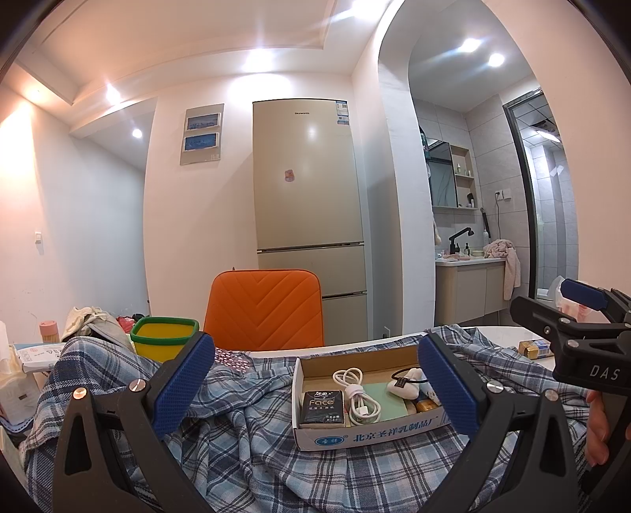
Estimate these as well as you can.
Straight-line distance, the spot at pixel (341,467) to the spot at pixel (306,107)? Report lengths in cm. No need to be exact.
about 139 centimetres
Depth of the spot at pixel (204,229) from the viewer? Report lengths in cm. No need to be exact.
about 154 centimetres
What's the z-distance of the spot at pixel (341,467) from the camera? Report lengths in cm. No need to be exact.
about 18 centimetres
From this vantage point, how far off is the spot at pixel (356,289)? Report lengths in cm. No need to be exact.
about 118 centimetres
